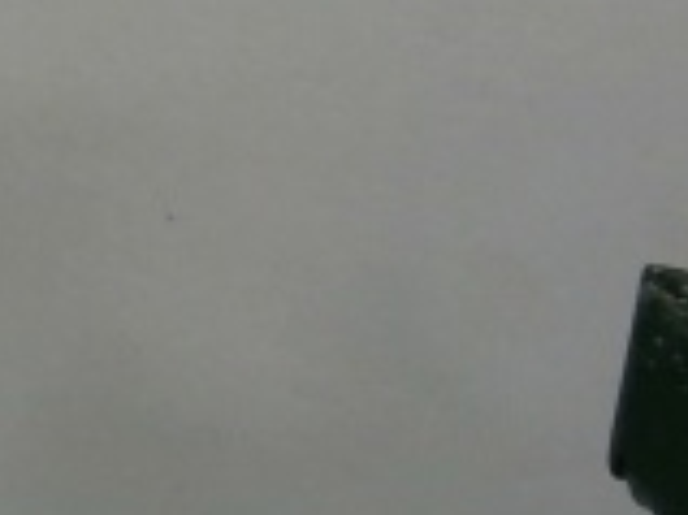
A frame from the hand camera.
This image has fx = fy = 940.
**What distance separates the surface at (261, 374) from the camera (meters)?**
Somewhere near 0.149 m.

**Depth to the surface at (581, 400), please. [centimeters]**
About 16.3 cm.

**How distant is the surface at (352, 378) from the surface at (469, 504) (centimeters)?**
Somewhere around 2.5 cm.

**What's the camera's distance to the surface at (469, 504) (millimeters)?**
It's about 147 mm away.

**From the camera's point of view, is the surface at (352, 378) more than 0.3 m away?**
No

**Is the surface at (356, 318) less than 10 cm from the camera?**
No

